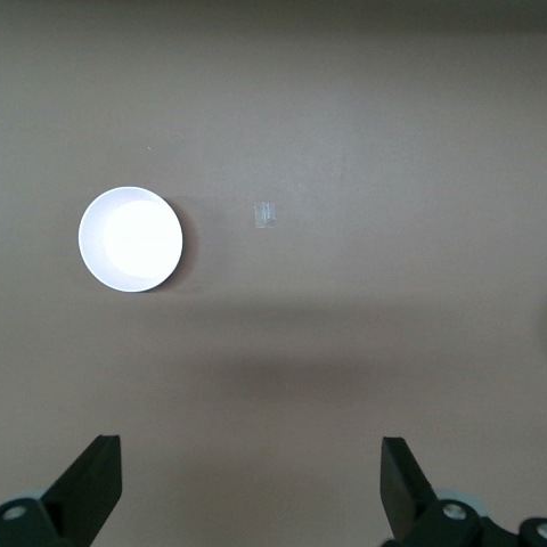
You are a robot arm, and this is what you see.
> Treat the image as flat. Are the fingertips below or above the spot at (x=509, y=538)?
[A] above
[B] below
A
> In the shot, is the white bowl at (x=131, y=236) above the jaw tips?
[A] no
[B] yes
B
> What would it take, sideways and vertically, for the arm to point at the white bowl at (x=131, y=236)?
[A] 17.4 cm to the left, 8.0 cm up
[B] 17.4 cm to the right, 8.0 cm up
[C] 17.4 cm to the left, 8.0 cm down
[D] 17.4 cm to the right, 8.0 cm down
A
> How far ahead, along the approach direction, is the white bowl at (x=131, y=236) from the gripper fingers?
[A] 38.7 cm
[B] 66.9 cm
A
